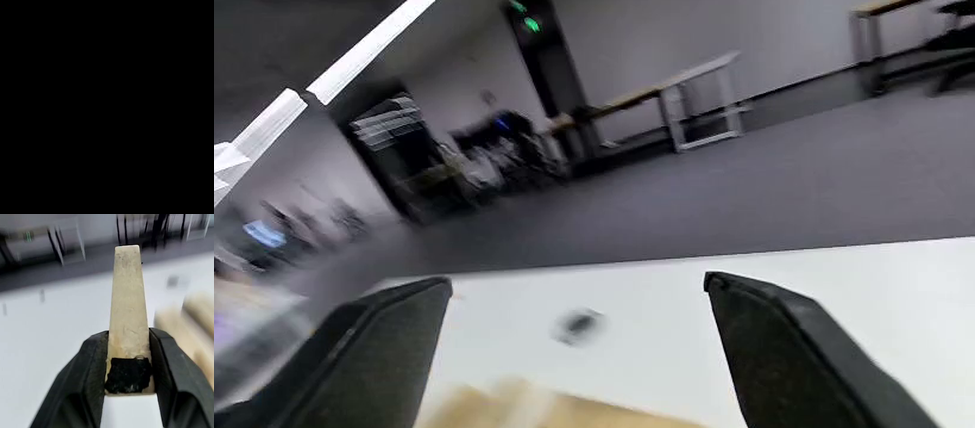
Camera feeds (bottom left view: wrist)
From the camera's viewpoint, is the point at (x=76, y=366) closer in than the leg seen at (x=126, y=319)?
yes
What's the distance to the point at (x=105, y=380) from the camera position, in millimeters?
Maybe 74 millimeters.
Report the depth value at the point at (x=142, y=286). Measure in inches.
Approximately 5 inches.
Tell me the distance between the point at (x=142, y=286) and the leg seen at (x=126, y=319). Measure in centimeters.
Around 4 centimeters, point to point.
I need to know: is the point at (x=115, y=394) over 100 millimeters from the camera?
no
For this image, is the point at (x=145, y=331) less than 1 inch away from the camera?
no
